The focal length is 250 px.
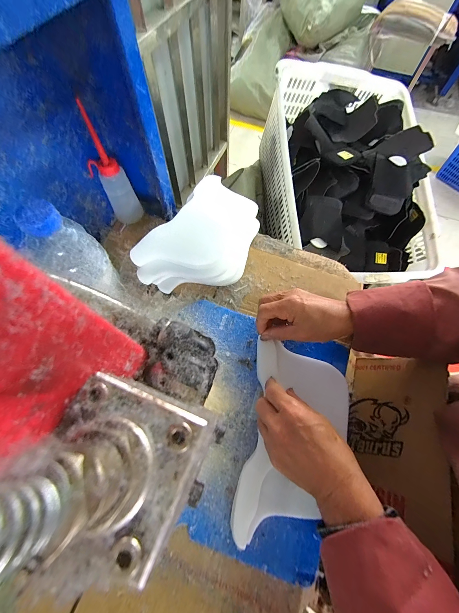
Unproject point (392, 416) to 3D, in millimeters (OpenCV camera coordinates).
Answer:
(249, 167, 377)

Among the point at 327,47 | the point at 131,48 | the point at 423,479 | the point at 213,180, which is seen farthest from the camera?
the point at 327,47

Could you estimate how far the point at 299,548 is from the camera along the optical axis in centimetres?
29.6

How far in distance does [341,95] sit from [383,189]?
28.8cm

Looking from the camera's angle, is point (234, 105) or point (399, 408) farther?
point (234, 105)

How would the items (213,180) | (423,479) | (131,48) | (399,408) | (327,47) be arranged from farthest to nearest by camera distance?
(327,47) > (213,180) > (399,408) > (423,479) > (131,48)

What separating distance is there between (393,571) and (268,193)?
0.746 m

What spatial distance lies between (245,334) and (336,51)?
189.9cm

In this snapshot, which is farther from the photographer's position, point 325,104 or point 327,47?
point 327,47

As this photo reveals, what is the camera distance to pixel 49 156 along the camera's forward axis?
0.335 meters

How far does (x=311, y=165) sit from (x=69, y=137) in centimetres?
50.8

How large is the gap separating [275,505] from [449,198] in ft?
6.188

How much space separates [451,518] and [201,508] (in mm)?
287

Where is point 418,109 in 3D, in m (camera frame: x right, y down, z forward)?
(1.377, -1.437, 1.794)

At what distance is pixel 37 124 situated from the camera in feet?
1.011

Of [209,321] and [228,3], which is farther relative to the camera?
[228,3]

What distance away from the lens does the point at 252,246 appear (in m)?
0.479

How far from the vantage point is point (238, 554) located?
0.959 ft

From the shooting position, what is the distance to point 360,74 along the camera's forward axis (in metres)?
0.657

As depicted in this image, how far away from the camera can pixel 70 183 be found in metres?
0.378

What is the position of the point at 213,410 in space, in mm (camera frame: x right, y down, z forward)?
(-24, 150, 357)

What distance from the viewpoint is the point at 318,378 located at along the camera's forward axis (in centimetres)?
36.6

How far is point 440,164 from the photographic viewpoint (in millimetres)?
1628
